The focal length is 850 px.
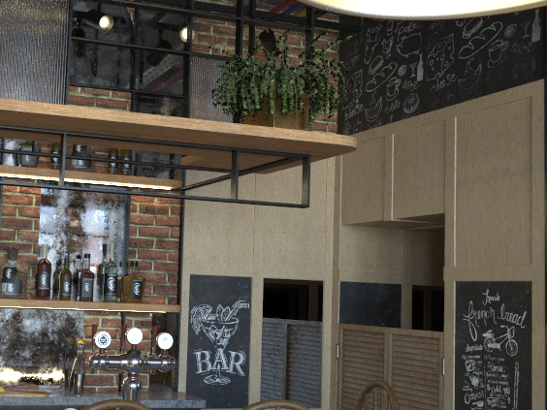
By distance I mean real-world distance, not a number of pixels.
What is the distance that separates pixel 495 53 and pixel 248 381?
224 cm

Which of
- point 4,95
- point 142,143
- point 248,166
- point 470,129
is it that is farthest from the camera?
point 470,129

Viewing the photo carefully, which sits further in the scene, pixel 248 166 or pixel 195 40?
pixel 195 40

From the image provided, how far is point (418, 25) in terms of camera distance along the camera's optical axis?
190 inches

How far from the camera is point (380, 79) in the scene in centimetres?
510

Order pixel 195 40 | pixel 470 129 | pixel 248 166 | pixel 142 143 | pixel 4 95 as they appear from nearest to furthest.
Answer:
pixel 4 95 < pixel 142 143 < pixel 248 166 < pixel 470 129 < pixel 195 40

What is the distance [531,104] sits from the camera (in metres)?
4.02

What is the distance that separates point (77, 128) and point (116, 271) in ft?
5.37

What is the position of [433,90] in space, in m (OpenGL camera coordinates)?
(0.81, 0.60, -4.67)

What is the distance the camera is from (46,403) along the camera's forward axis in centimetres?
425

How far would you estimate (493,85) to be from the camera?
428 cm

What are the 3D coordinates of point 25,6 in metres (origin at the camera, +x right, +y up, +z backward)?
(-0.95, 0.77, -3.18)

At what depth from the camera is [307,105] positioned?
11.2 ft

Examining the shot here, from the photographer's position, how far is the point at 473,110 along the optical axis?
435cm

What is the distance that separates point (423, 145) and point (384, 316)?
1240 mm

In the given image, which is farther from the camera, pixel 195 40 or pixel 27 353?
pixel 195 40

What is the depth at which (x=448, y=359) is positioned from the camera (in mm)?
4373

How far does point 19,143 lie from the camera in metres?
4.53

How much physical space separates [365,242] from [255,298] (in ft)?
2.58

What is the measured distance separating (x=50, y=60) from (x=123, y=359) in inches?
46.7

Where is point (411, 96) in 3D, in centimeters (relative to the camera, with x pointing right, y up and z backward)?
(73, 59, -483)

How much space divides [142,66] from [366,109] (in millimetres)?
1346

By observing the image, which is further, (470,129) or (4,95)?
(470,129)
